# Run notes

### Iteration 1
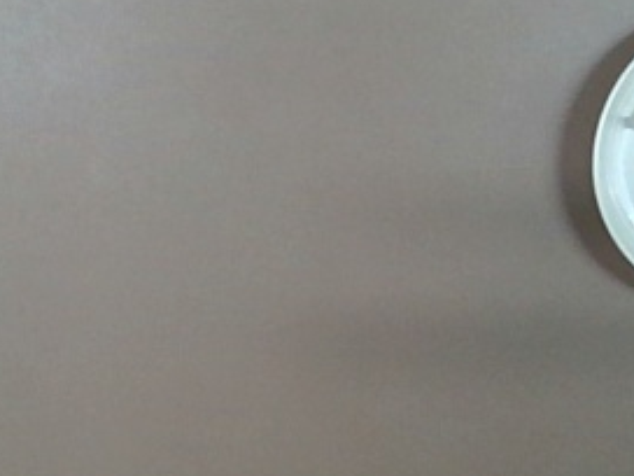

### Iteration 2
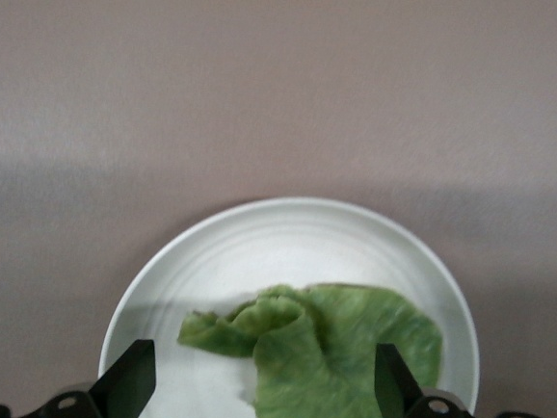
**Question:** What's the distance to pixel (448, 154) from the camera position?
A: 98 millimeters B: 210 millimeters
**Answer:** B

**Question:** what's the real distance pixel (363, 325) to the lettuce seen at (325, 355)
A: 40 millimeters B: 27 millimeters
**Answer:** B

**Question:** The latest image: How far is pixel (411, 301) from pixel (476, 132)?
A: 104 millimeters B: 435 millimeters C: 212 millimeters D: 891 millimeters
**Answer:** A

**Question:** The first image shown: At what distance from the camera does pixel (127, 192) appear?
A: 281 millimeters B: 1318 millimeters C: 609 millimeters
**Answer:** C

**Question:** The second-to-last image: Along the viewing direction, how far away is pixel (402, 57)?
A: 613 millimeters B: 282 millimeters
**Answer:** A

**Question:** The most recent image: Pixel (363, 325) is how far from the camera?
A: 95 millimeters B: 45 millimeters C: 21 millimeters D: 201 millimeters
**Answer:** D

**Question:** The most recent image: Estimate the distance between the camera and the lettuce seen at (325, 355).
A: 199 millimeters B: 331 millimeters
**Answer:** A

